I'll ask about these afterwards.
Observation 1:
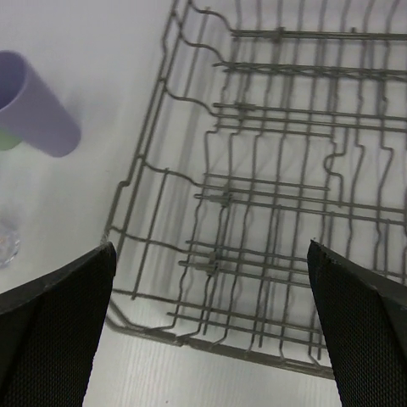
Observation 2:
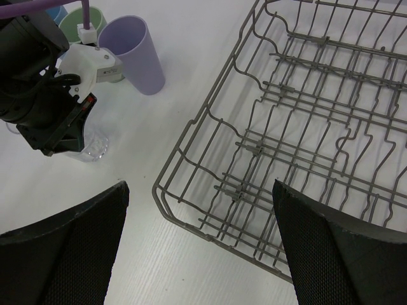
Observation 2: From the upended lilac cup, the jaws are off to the right as seen in the photo.
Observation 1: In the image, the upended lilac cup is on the left.
